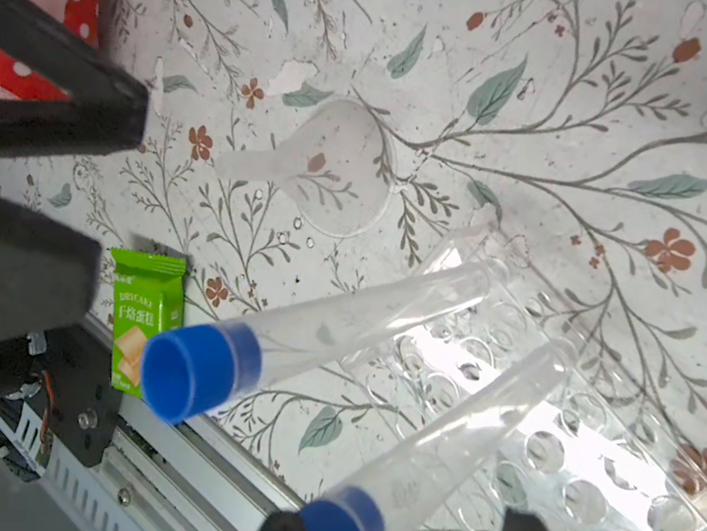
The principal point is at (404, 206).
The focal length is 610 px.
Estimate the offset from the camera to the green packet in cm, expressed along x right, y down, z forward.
(-14.5, 3.8, 34.3)
